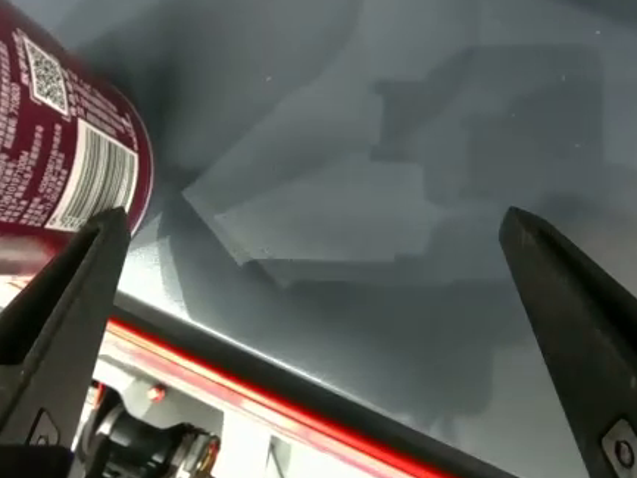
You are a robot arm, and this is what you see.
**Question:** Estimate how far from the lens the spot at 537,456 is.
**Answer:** About 145 mm.

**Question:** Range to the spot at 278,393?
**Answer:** Maybe 147 mm.

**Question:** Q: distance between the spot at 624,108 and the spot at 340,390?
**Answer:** roughly 120 mm

